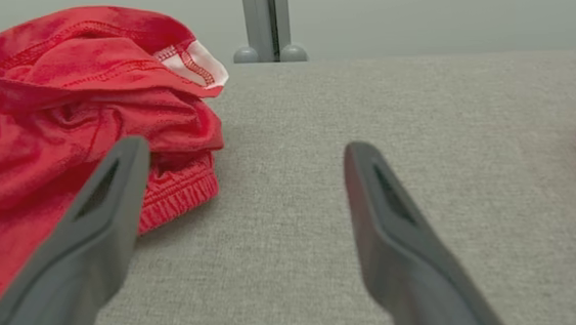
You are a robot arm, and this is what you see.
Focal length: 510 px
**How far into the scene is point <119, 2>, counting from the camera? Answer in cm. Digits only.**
70.4

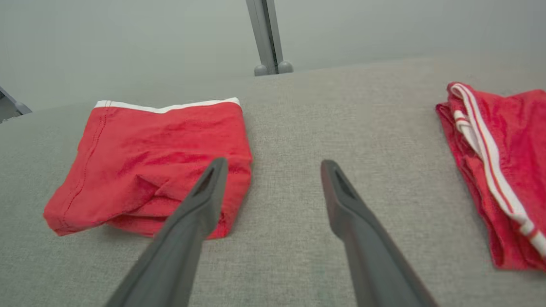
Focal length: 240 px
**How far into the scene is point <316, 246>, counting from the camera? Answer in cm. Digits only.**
17.9

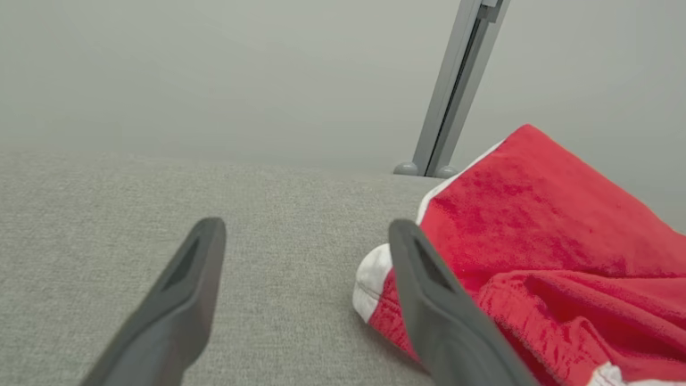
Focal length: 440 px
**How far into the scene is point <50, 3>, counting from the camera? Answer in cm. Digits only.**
54.1

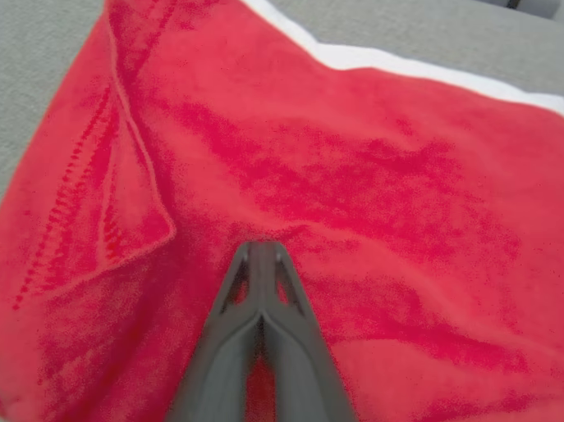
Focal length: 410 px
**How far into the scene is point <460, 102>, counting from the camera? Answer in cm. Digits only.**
14.1

